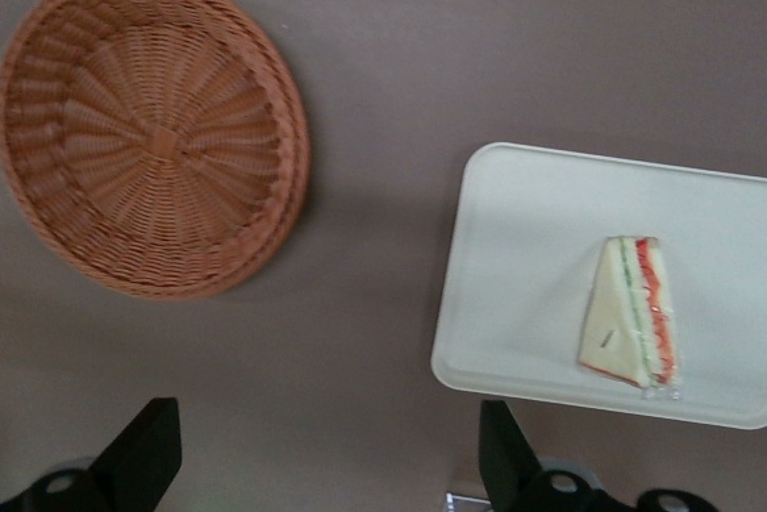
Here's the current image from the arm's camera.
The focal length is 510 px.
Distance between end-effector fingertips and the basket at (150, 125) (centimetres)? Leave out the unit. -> 41.6
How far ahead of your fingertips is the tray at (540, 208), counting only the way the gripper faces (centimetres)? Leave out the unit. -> 34.5
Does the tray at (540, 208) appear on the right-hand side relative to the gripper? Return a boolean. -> True
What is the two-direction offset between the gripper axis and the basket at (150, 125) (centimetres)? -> left: 19.9 / up: 10.7
